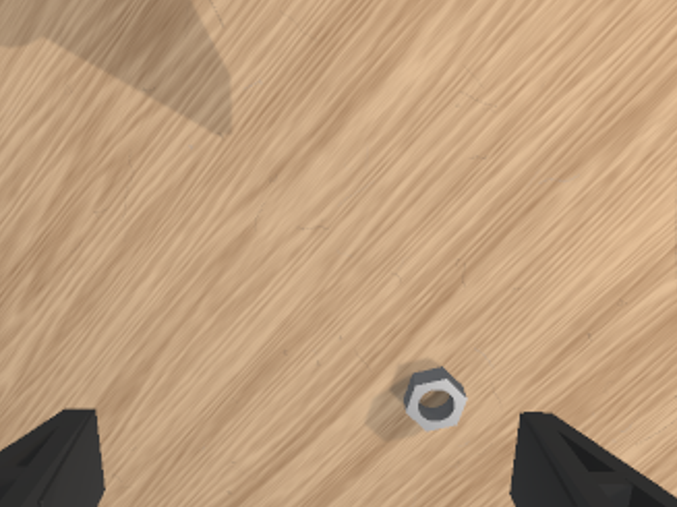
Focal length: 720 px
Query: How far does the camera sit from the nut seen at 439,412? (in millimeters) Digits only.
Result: 261
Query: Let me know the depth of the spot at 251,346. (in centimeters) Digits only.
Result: 25.8
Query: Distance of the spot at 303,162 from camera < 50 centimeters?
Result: Yes.
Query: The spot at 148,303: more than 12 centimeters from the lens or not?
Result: Yes.
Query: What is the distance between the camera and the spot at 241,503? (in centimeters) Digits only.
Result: 27.8
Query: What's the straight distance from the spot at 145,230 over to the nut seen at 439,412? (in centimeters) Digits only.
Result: 12.3
